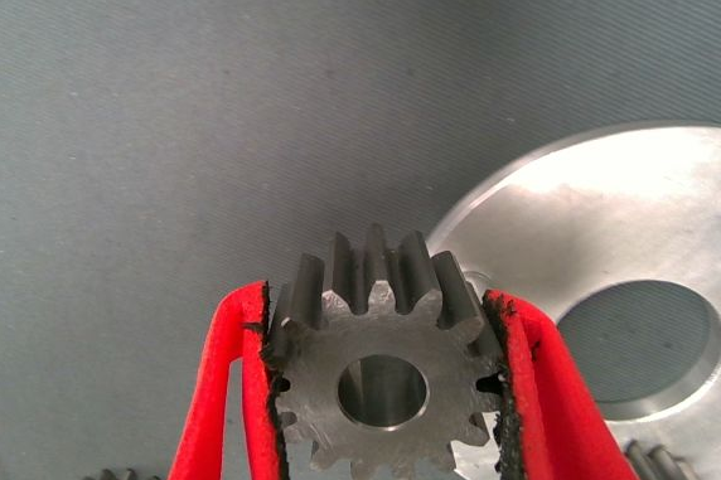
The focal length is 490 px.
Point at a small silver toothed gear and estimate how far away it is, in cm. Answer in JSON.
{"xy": [383, 343], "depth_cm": 7.7}
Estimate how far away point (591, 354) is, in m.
0.154
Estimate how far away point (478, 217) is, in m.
0.139
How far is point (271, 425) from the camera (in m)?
0.072
